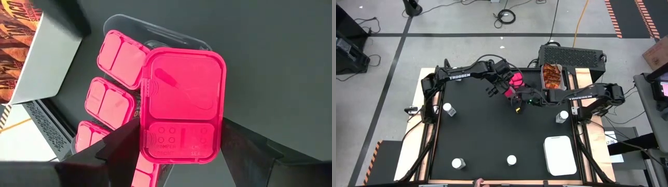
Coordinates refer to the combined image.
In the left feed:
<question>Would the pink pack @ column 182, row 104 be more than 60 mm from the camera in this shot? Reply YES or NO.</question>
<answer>YES</answer>
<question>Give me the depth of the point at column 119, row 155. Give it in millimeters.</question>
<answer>Approximately 61 mm.</answer>
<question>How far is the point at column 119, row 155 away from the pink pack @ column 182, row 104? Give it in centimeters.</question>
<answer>That's roughly 4 cm.</answer>
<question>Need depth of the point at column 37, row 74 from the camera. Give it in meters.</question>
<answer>Its depth is about 0.28 m.</answer>
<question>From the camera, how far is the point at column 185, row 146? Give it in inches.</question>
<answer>The depth is 4 in.</answer>
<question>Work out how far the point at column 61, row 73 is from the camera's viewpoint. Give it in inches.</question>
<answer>Somewhere near 13 in.</answer>
